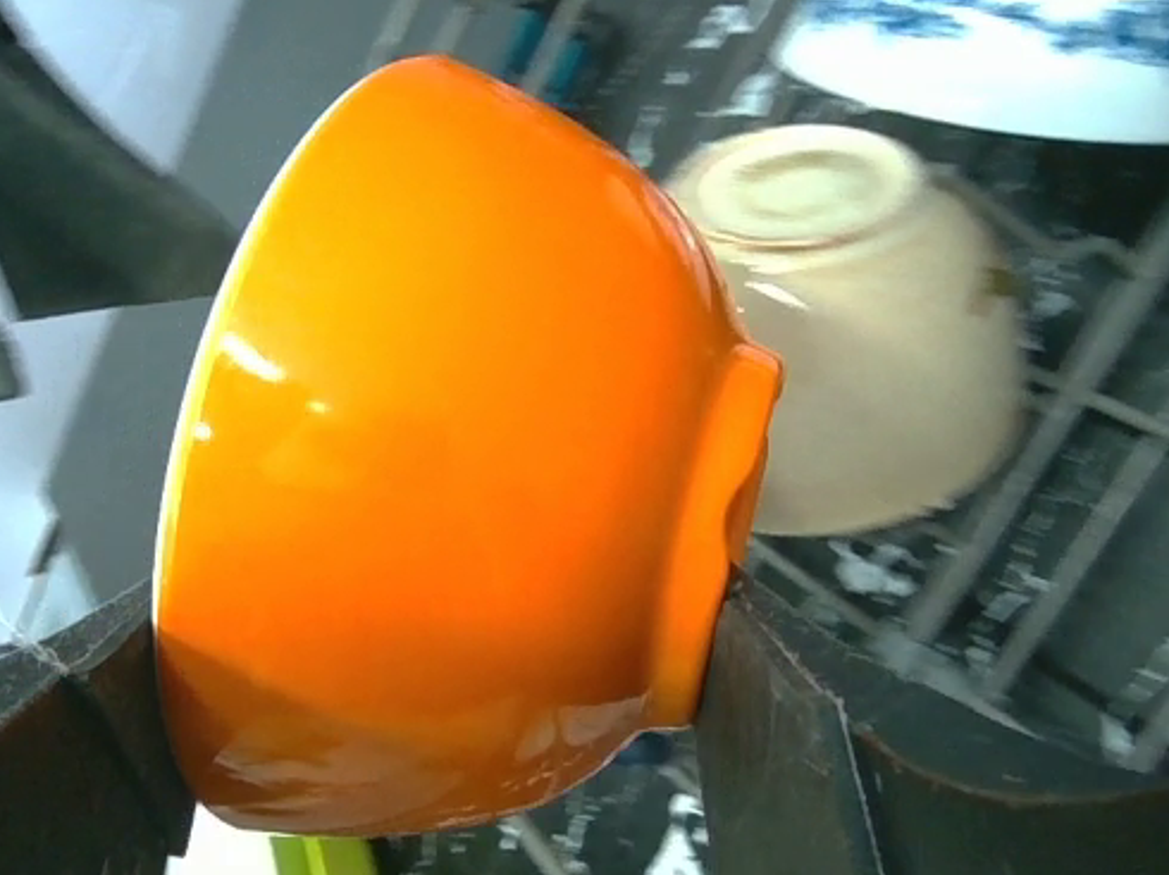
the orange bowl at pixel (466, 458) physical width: 65 mm
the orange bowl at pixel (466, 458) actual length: 93 mm
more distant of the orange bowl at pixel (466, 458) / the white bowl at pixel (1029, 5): the white bowl
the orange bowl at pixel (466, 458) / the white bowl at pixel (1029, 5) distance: 194 mm
